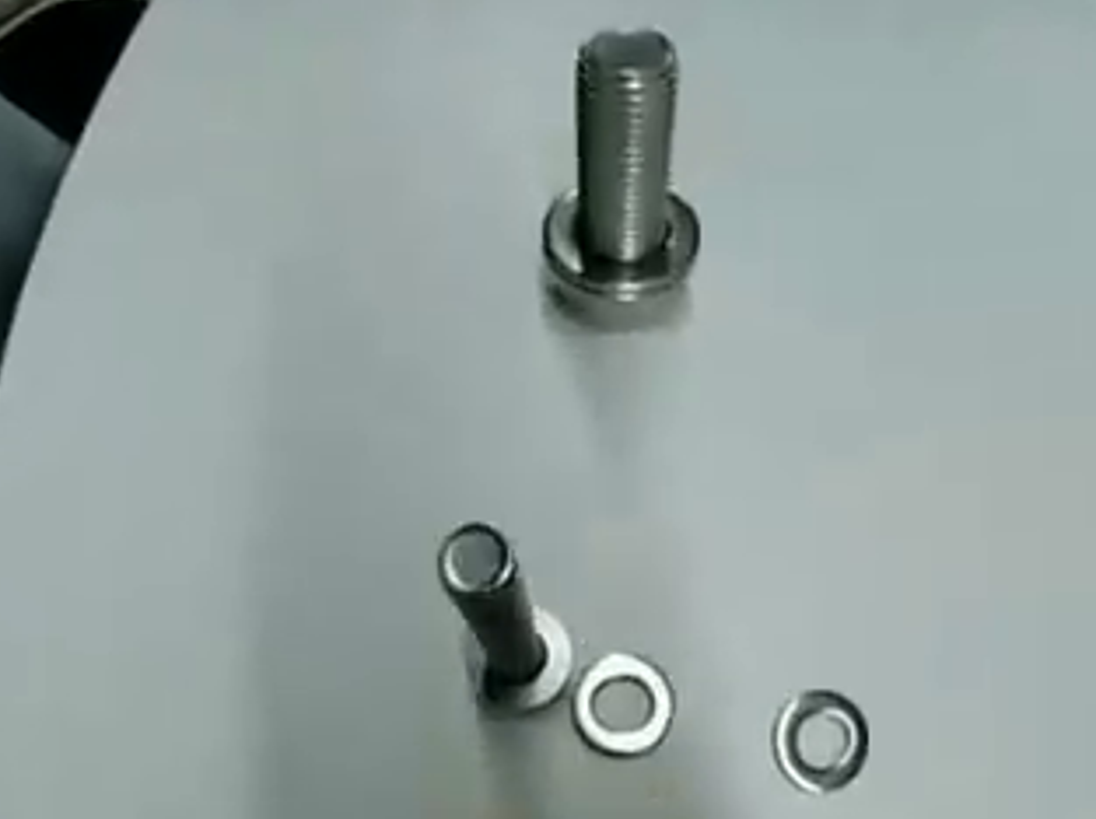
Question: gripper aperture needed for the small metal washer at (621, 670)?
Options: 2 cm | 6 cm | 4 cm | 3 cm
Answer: 2 cm

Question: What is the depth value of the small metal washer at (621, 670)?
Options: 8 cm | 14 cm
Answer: 14 cm

